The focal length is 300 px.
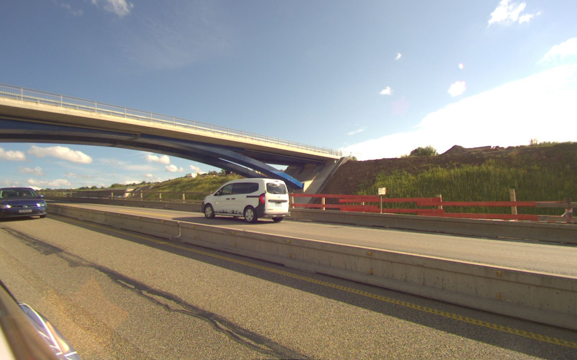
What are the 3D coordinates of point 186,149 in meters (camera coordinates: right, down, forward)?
(-12.10, -3.52, 37.21)

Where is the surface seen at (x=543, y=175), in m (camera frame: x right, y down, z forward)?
(29.69, -0.43, 34.36)

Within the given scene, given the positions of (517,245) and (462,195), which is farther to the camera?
(462,195)

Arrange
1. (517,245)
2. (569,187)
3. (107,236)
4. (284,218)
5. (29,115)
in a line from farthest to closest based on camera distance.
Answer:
(569,187)
(29,115)
(284,218)
(107,236)
(517,245)

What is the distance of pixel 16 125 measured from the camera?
2401 centimetres

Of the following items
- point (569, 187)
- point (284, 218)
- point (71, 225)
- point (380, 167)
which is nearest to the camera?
point (284, 218)

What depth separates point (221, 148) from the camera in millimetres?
39859

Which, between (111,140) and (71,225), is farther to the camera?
(111,140)

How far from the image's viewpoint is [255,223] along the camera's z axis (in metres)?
11.8

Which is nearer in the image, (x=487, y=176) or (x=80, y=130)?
(x=80, y=130)

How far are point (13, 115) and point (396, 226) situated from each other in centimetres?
2886

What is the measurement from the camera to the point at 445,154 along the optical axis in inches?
1877

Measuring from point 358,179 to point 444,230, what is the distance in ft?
135

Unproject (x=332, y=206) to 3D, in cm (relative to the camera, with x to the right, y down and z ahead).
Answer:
(231, 129, 1423)

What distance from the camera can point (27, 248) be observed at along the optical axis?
716cm

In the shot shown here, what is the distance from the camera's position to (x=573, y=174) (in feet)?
107

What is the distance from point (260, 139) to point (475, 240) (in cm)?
3606

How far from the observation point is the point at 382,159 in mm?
53760

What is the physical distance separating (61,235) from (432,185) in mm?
41193

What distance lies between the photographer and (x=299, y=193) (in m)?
10.4

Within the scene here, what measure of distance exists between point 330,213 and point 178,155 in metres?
32.6

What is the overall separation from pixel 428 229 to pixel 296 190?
466cm

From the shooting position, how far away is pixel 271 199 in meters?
11.0
